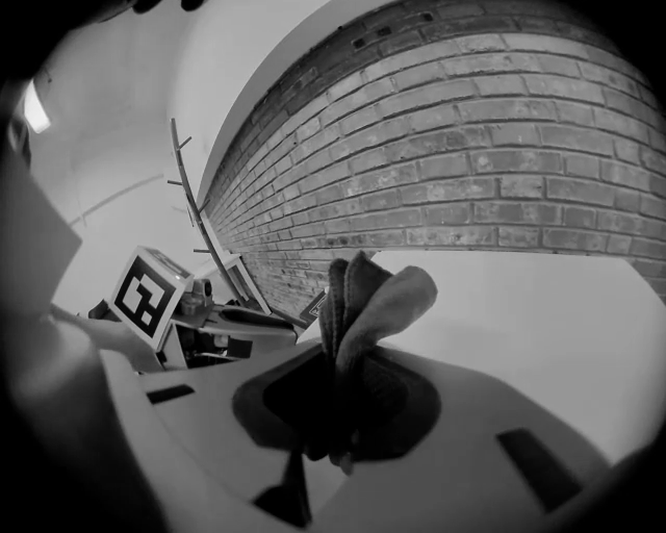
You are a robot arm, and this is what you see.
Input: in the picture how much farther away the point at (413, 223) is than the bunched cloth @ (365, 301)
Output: 30.6 cm.
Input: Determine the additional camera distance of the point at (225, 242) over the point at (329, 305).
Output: 150.9 cm.
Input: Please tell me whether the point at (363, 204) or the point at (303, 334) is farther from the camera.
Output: The point at (363, 204).
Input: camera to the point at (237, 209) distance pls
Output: 100.6 cm.
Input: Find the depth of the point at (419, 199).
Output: 37.0 cm.
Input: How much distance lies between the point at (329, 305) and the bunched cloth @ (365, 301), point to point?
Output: 2.4 cm.
